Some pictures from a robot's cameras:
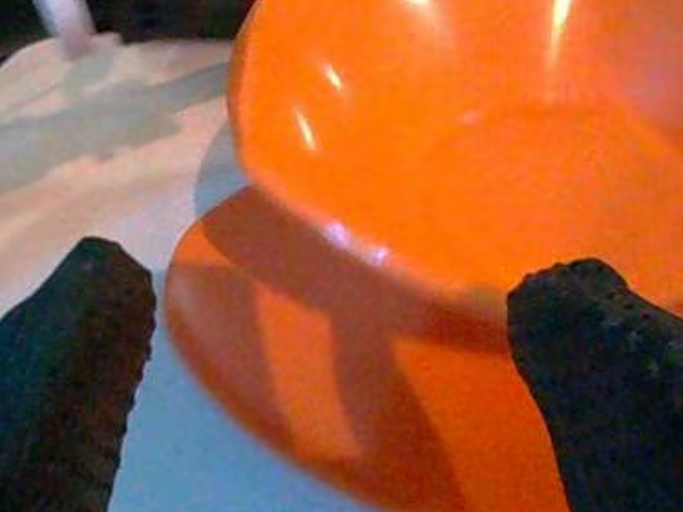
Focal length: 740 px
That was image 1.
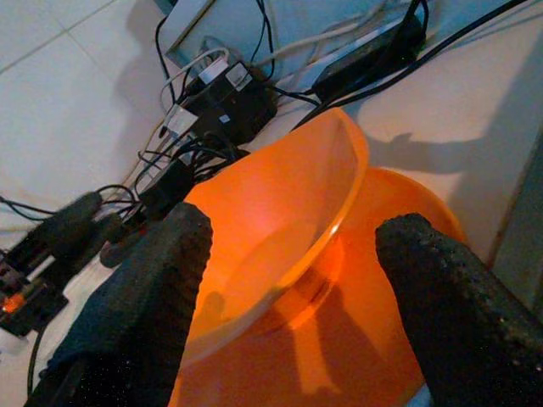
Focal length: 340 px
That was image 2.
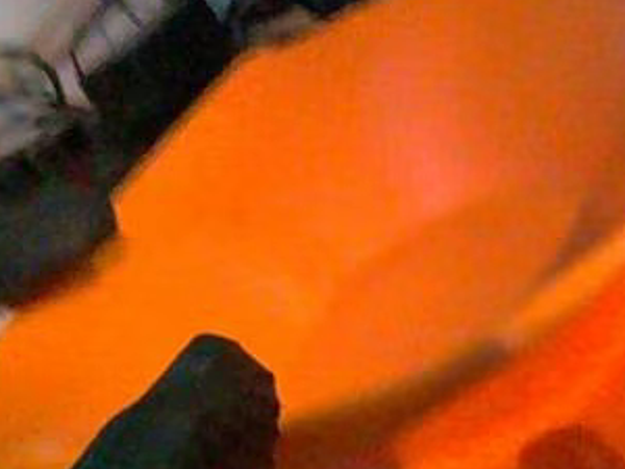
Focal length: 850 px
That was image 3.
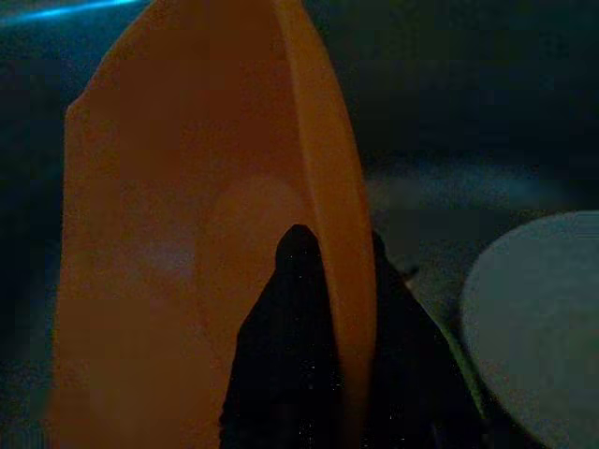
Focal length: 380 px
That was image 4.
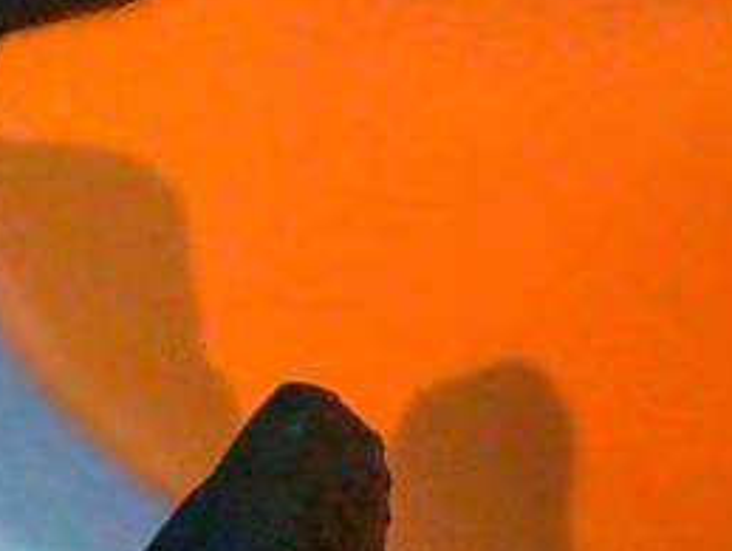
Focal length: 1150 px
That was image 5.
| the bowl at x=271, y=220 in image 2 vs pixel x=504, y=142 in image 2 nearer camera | pixel x=504, y=142 in image 2 |
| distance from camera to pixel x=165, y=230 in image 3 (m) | 0.253 |
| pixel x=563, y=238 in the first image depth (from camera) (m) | 0.214 |
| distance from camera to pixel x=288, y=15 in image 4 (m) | 0.074 |
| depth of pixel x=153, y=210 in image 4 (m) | 0.180 |
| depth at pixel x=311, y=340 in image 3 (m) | 0.239 |
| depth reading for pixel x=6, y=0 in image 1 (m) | 0.197 |
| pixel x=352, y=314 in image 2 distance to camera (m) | 0.179 |
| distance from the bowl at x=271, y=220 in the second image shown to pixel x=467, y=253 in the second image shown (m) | 0.212 |
